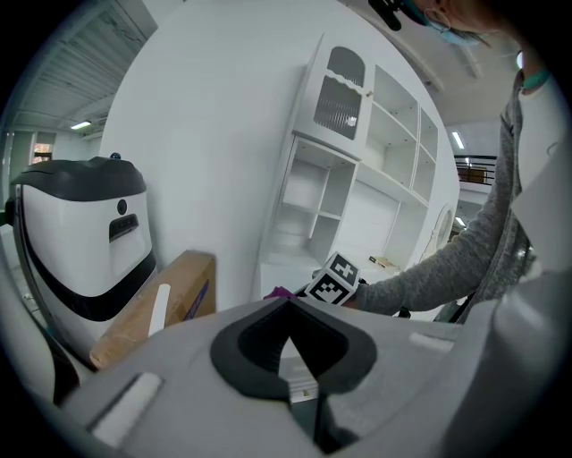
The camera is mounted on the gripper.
In terms of distance to the camera, between point (389, 214) and point (221, 174) the larger belongs to point (389, 214).
The Euclidean distance from point (310, 211) to point (389, 214) measures 80.0 cm.
Relative to the camera, point (179, 206) sits at a depth of 61.9 cm.
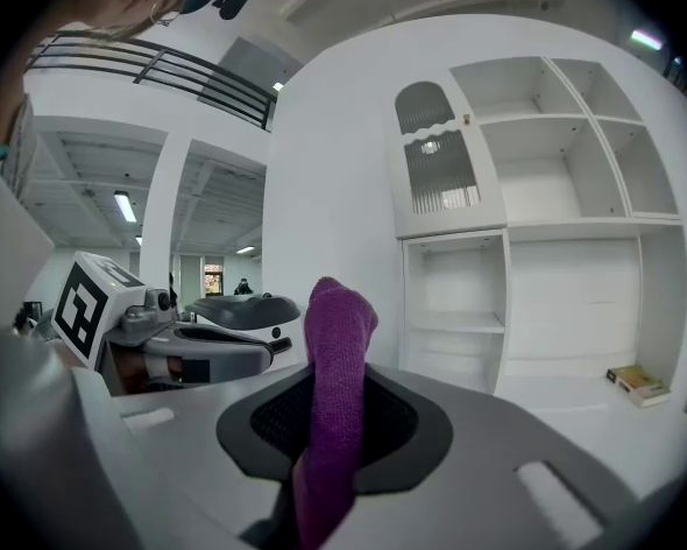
In terms of distance to the camera, between point (264, 174) and point (472, 247) the larger belongs to point (264, 174).
The Euclidean distance from point (264, 174) to point (373, 289) measures 181.4 cm.
Relative to the camera, point (243, 218) sits at a depth of 335.2 cm.
